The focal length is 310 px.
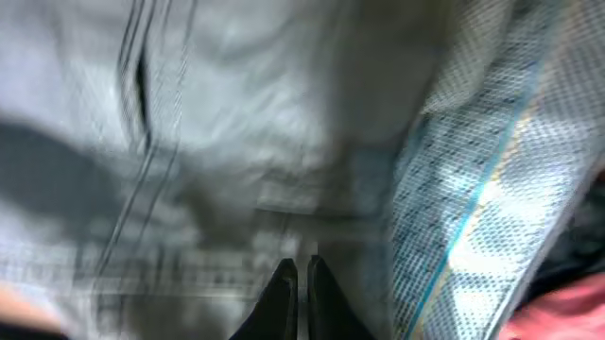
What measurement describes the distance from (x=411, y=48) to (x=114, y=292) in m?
0.214

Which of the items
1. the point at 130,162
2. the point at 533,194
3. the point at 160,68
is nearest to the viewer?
the point at 533,194

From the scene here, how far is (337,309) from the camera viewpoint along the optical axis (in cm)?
6.2

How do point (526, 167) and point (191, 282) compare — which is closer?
point (526, 167)

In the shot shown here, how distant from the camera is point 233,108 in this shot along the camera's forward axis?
15.5 cm

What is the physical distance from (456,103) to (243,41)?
101mm

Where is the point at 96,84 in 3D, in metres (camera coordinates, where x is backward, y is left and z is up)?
(-0.153, 0.102, 0.043)

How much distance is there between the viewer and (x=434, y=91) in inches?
5.54

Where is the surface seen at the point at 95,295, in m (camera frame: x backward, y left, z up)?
(-0.186, 0.125, -0.077)

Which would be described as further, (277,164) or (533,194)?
(277,164)

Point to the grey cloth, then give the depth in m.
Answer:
(236,112), 0.156 m

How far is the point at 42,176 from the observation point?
0.173 meters

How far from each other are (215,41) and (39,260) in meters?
0.167

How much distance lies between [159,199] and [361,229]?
0.116 m

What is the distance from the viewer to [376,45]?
0.446 ft

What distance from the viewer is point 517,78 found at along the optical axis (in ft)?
0.404

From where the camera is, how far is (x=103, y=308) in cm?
18.7

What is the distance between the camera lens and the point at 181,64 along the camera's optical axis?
0.147 metres
